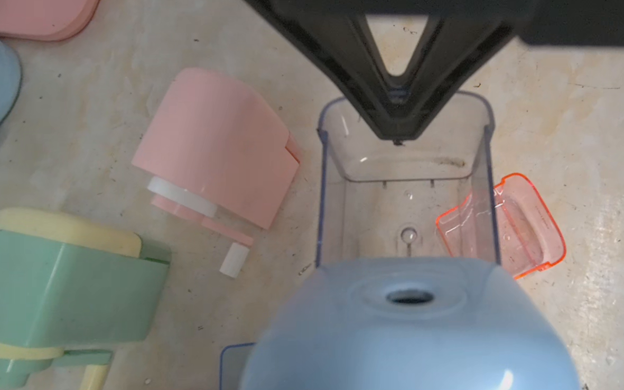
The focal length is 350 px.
Is point [14, 95] farther from the camera than point [44, 321], or is it the other way around? Reply in plain English. -> Point [14, 95].
depth of point [475, 43]
Answer in centimetres. Reply in plain English. -> 6.8 cm or so.
Need to know if point [127, 298] is further from the camera than point [552, 305]. -> Yes.
Point [20, 56] is how far from the camera? Answer in centimetres. Reply in plain English. -> Close to 38.1 cm.
I'm wondering how far point [165, 317] is from point [44, 321]. Answer in centimetres. Reply in plain English. -> Roughly 6.9 cm.
How far do you reckon point [552, 305] is from point [127, 298]? Answer in centimetres. Reply in plain English. -> They're about 25.4 cm apart.
